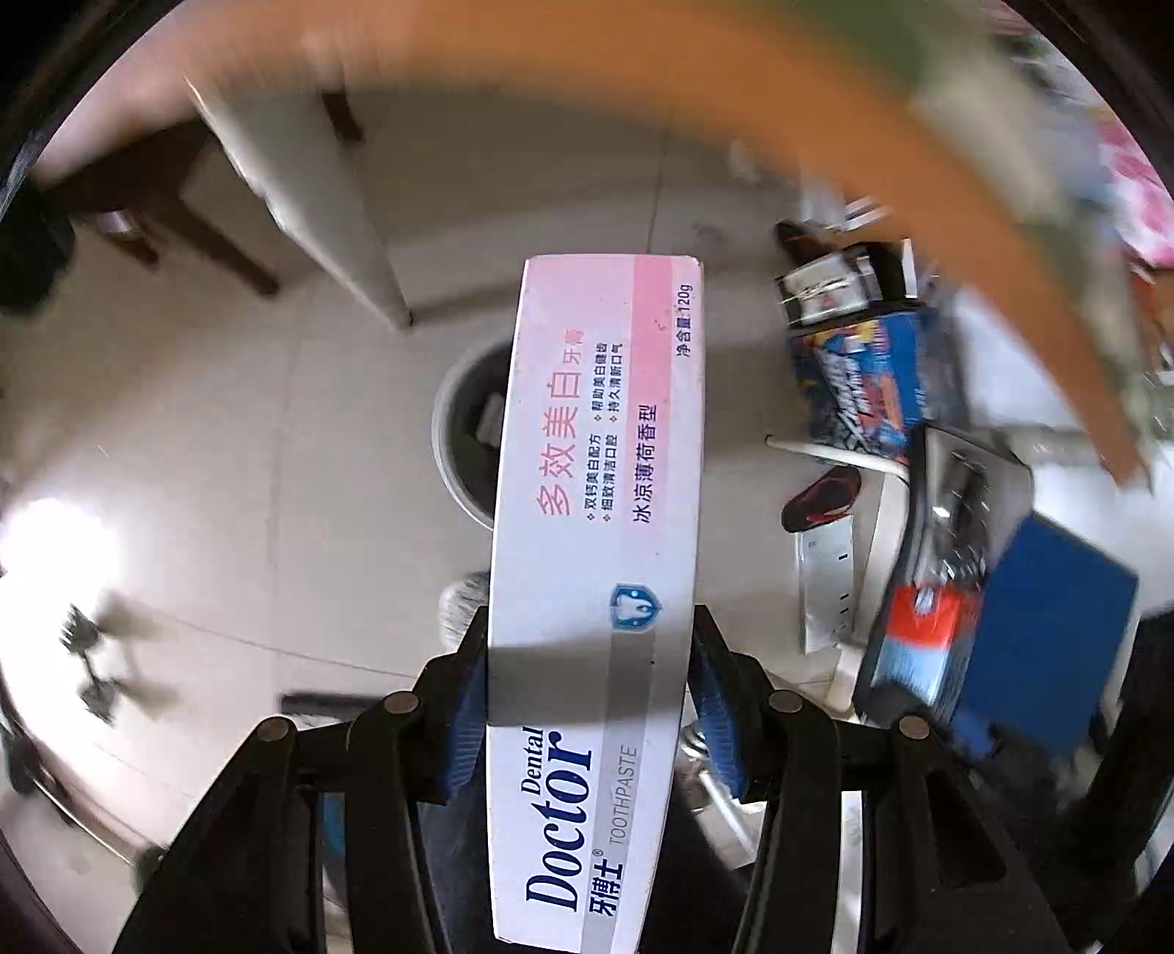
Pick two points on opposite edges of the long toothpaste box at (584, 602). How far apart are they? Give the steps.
Physical span ≈ 4.7 cm
Edge pixels: (491, 596), (692, 609)
Apparent span = √((692 - 491)² + (609 - 596)²) = 201 px
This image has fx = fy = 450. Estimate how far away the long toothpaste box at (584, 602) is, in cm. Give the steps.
Distance = focal length · physical span / apparent span = 450 · 4.7 / 201 = 10.5 cm
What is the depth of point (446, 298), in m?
0.70
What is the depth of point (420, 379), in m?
0.71
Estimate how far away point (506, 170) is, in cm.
68.4
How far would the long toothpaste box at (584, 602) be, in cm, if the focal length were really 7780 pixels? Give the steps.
Distance = focal length · physical span / apparent span = 7780 · 4.7 / 201 = 181.9 cm
